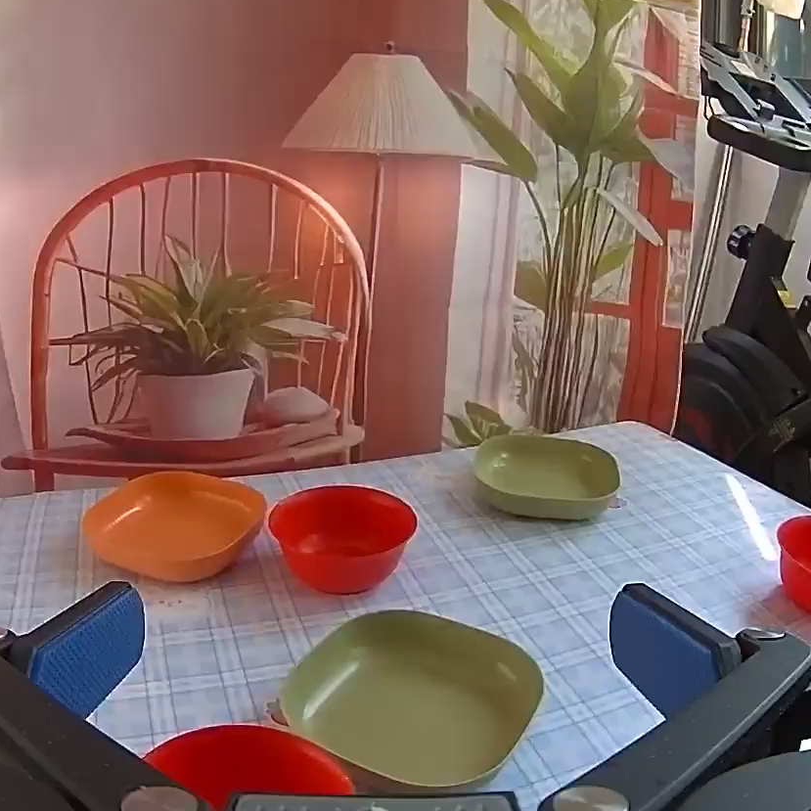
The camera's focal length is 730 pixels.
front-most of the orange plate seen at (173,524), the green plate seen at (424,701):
the green plate
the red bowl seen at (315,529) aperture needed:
0.11 meters
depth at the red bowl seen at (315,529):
0.62 meters
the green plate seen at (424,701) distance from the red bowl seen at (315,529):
0.21 meters
